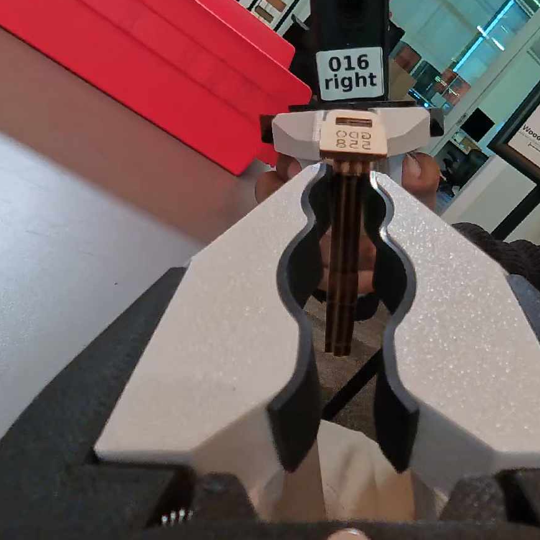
What depth would a depth sensor at the camera report for the surface at <265, 104> (centimeters)? Use a full sentence. In this image, the depth of the surface at <265, 104> is roughly 40.3 cm.
Is the surface at <296, 137> nearer than 40 cm to the camera or not? yes
Need depth of the surface at <91, 244> from the camera. In centimeters, please. Use a full sentence. The estimated depth of the surface at <91, 244> from the camera is 26.4 cm.
What is the distance between the camera and the surface at <405, 319> (centimeters)? Use a full sentence. The surface at <405, 319> has a depth from the camera of 8.3 cm.
